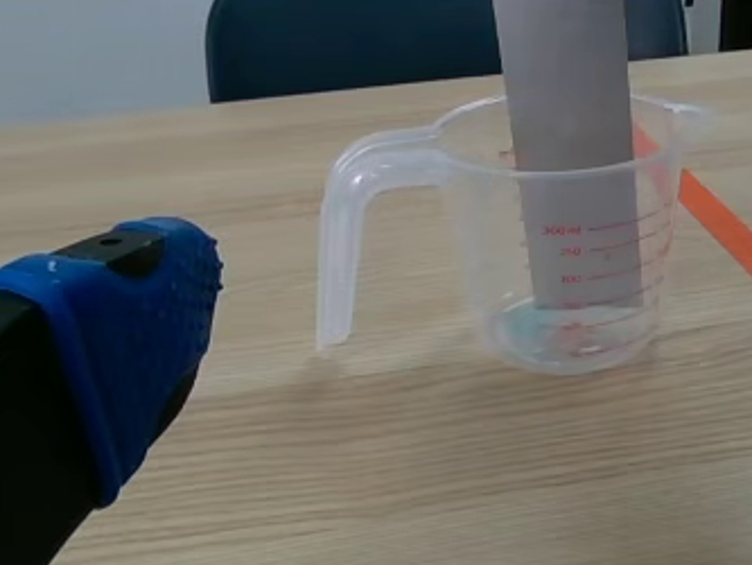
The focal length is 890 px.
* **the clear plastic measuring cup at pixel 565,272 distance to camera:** 309 millimeters
